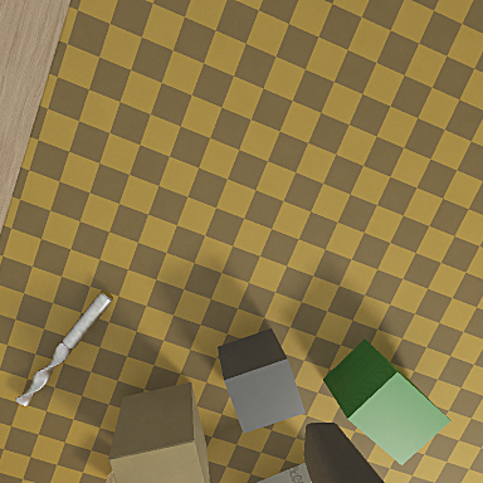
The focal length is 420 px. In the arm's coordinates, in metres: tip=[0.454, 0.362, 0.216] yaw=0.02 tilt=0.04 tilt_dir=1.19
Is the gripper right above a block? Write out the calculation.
Block: at (259, 380)
Spot straight below the gripper: (170, 241)
Offset right in the picture ≈ 0.061 m
Offset up in the picture ≈ -0.088 m
Picture right, in the arm's axes = (cos(yaw), sin(yaw)) = (cos(0.02), sin(0.02)) = (1.000, 0.020)
Picture up, in the arm's axes = (-sin(yaw), cos(yaw)) = (-0.020, 1.000)
Move = offset right * picture right + offset up * picture up = 0.061 * (1.000, 0.020) + (-0.088) * (-0.020, 1.000) = (0.063, -0.087) m
Goal = tip + move = (0.454, 0.362) + (0.063, -0.087) = (0.517, 0.275) m
Length of the move = sqrt(0.063^2 + (-0.087)^2) = 0.107 m
Lined up (within 0.02 m)? 0.107 >= 0.02, so no
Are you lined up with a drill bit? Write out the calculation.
Drill bit: at (68, 344)
Spot straight below the gripper: (170, 241)
Offset right in the picture ≈ -0.079 m
Offset up in the picture ≈ -0.076 m
Picture right, in the arm's axes = (cos(yaw), sin(yaw)) = (cos(0.02), sin(0.02)) = (1.000, 0.020)
Picture up, in the arm's axes = (-sin(yaw), cos(yaw)) = (-0.020, 1.000)
Move = offset right * picture right + offset up * picture up = -0.079 * (1.000, 0.020) + (-0.076) * (-0.020, 1.000) = (-0.077, -0.078) m
Goal = tip + move = (0.454, 0.362) + (-0.077, -0.078) = (0.377, 0.284) m
Length of the move = sqrt((-0.077)^2 + (-0.078)^2) = 0.110 m
Lined up (within 0.02 m)? 0.110 >= 0.02, so no
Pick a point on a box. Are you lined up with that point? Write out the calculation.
Box: at (160, 438)
Spot straight below the gripper: (170, 241)
Offset right in the picture ≈ -0.007 m
Offset up in the picture ≈ -0.122 m
Picture right, in the arm's axes = (cos(yaw), sin(yaw)) = (cos(0.02), sin(0.02)) = (1.000, 0.020)
Picture up, in the arm's axes = (-sin(yaw), cos(yaw)) = (-0.020, 1.000)
Move = offset right * picture right + offset up * picture up = -0.007 * (1.000, 0.020) + (-0.122) * (-0.020, 1.000) = (-0.005, -0.122) m
Goal = tip + move = (0.454, 0.362) + (-0.005, -0.122) = (0.449, 0.240) m
Length of the move = sqrt((-0.005)^2 + (-0.122)^2) = 0.122 m
Lined up (within 0.02 m)? 0.122 >= 0.02, so no
